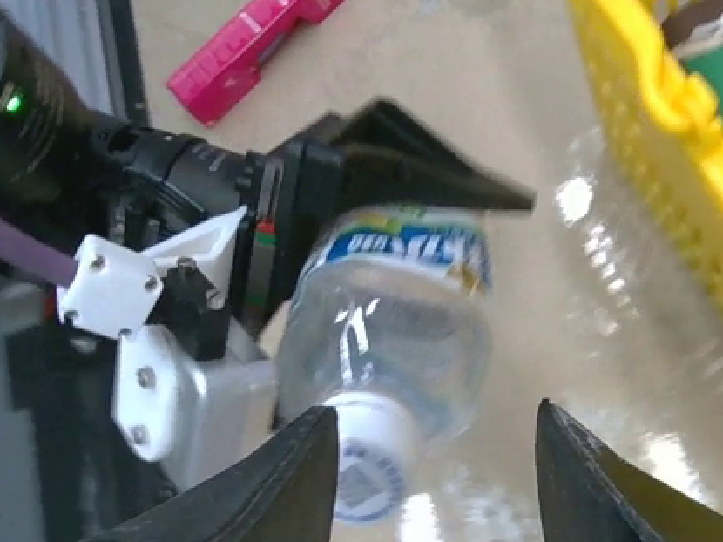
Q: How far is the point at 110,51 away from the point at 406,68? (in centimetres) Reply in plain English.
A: The 3D distance between the point at 110,51 and the point at 406,68 comes to 28.8 centimeters.
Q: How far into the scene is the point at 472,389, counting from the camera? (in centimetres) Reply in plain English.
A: The point at 472,389 has a depth from the camera of 20.5 centimeters.
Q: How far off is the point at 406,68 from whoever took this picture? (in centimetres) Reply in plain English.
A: The distance from the camera to the point at 406,68 comes out to 55.4 centimeters.
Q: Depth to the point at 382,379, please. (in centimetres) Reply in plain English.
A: The photo places the point at 382,379 at a depth of 18.3 centimeters.
